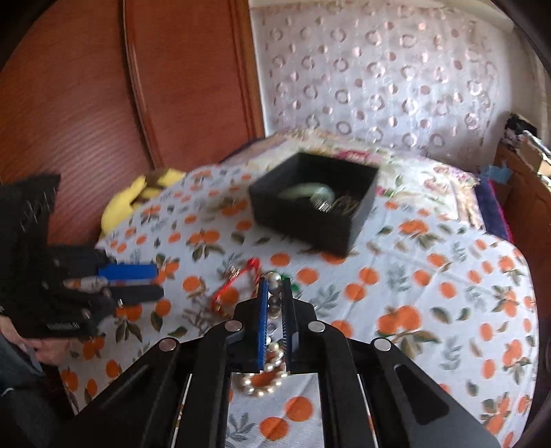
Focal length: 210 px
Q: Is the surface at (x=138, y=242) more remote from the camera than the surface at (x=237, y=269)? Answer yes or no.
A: Yes
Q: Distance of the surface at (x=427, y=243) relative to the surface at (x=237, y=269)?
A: Just about 9.1 inches.
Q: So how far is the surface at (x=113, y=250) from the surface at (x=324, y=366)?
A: Looks like 13.9 inches.
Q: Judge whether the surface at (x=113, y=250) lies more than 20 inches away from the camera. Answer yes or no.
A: No
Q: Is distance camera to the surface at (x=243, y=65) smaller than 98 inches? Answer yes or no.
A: Yes
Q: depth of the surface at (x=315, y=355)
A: Roughly 2.8 inches.
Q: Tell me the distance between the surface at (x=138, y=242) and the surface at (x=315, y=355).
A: Looks like 12.3 inches.
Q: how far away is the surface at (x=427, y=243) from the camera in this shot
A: 8.4 inches, roughly.
